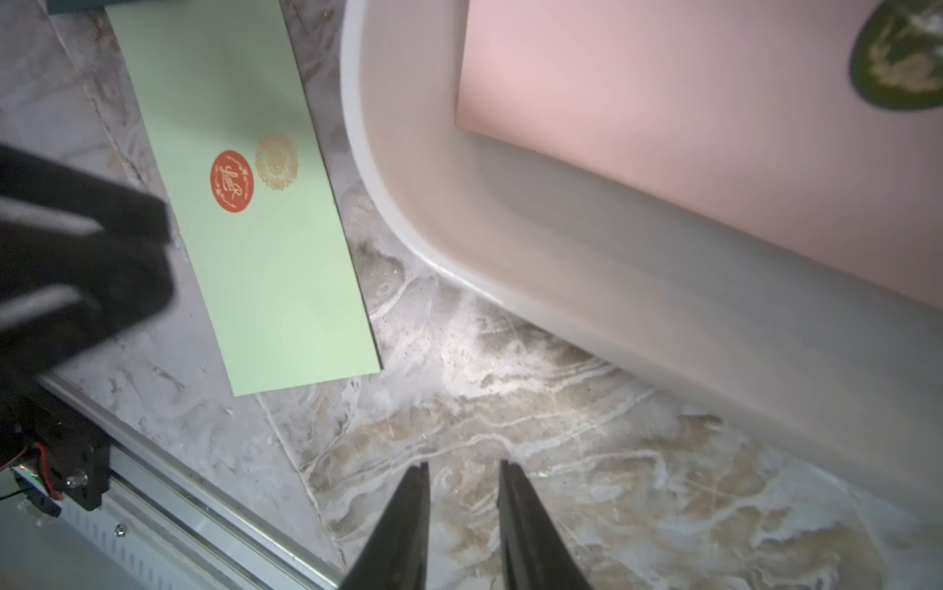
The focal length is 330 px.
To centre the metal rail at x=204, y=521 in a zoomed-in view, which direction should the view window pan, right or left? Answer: left
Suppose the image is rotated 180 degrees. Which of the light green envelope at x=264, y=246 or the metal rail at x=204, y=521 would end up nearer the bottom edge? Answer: the light green envelope
